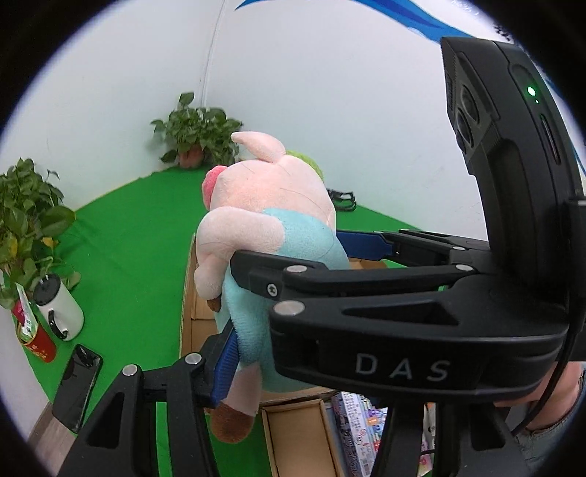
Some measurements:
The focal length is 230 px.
> what's the real distance pixel <171, 134> to pixel <223, 346>
Report lengths in mm. Roughly is fine.
1174 millimetres
> what's the real distance pixel <263, 104> to pixel <286, 290>
Report lengths in mm. Roughly is fine.
1216 millimetres
> what's the real distance pixel <282, 215> to pixel <388, 391>
Report lengths in mm. Roughly is fine.
86 millimetres
> I'm trying to tell which is farther from the camera, pixel <286, 290> or pixel <282, 215>.
pixel <282, 215>
> Is pixel <223, 346> more remote from the camera than pixel <171, 134>?
no
> Depth estimate for pixel <388, 391>, please. Report lengths in mm. Roughly is fine.
43 millimetres
